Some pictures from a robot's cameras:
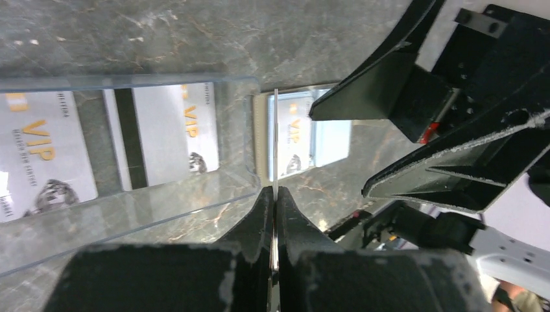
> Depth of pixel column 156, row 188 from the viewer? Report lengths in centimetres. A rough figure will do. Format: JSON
{"value_cm": 24}
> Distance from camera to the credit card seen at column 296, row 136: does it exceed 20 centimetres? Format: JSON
{"value": true}
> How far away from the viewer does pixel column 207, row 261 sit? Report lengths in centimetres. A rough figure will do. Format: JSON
{"value_cm": 3}
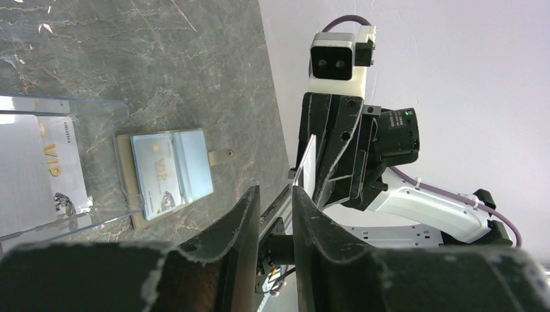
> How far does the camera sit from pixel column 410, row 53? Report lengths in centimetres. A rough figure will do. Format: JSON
{"value_cm": 69}
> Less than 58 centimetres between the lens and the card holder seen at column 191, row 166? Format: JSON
{"value": true}
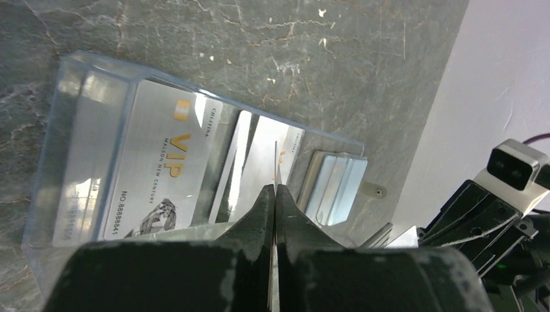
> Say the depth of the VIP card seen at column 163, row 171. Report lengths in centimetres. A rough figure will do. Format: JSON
{"value_cm": 16}
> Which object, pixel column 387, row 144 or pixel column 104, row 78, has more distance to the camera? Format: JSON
{"value": "pixel column 387, row 144"}
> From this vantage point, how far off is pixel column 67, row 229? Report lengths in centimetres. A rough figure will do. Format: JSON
{"value_cm": 13}
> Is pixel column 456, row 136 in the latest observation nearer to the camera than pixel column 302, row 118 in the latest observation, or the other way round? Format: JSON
{"value": "pixel column 302, row 118 in the latest observation"}
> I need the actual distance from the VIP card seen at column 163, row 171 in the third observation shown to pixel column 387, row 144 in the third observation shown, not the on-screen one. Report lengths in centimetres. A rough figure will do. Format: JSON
{"value_cm": 44}
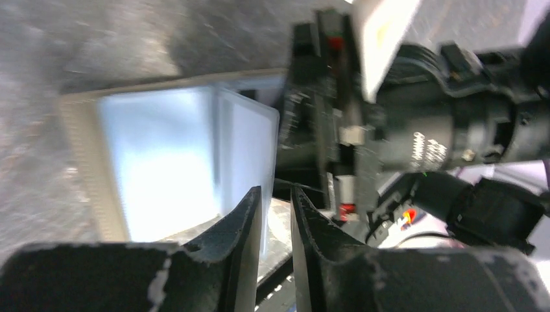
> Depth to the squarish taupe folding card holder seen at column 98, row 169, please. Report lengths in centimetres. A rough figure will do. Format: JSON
{"value_cm": 16}
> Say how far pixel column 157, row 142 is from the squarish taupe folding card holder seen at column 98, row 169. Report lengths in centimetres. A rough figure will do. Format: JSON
{"value_cm": 4}
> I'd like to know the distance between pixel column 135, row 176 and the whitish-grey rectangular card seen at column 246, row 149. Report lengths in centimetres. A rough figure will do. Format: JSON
{"value_cm": 7}
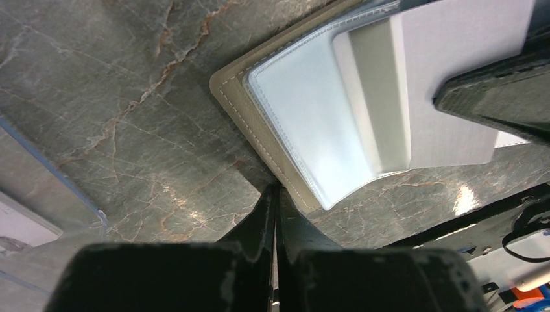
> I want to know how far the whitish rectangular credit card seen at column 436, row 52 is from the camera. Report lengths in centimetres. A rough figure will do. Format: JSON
{"value_cm": 10}
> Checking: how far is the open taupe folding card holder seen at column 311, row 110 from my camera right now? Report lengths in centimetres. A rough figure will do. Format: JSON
{"value_cm": 11}
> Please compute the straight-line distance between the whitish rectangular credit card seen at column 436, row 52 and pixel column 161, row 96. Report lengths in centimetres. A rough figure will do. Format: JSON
{"value_cm": 10}
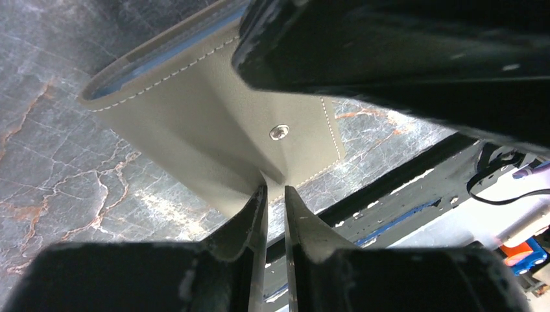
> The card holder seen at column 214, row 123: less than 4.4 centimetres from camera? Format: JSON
{"value": false}
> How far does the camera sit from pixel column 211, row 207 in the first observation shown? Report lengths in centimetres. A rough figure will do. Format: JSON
{"value_cm": 28}
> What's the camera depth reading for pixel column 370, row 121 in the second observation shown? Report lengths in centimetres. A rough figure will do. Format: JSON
{"value_cm": 29}
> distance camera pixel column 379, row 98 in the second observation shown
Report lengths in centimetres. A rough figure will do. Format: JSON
{"value_cm": 74}
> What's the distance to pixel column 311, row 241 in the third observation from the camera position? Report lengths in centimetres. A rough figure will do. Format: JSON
{"value_cm": 8}
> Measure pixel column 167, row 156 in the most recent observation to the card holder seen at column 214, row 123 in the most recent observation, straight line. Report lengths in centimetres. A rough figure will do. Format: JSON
{"value_cm": 2}
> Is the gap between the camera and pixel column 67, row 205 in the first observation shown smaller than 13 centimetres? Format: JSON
{"value": false}
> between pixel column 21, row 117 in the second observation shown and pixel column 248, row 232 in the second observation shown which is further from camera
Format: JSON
{"value": "pixel column 21, row 117 in the second observation shown"}
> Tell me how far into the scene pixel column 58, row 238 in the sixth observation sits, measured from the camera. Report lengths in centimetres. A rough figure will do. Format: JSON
{"value_cm": 14}
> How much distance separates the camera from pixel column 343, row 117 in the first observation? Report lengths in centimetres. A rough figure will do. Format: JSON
{"value_cm": 23}
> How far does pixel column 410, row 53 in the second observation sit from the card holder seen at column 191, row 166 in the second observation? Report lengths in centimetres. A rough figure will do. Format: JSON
{"value_cm": 60}
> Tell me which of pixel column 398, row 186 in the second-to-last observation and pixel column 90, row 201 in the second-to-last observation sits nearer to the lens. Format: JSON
{"value": "pixel column 90, row 201 in the second-to-last observation"}
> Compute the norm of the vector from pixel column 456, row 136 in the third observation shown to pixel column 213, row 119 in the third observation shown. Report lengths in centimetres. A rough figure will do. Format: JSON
{"value_cm": 72}
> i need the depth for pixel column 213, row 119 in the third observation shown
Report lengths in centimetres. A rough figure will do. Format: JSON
{"value_cm": 18}
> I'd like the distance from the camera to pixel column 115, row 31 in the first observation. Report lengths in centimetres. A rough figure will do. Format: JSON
{"value_cm": 19}
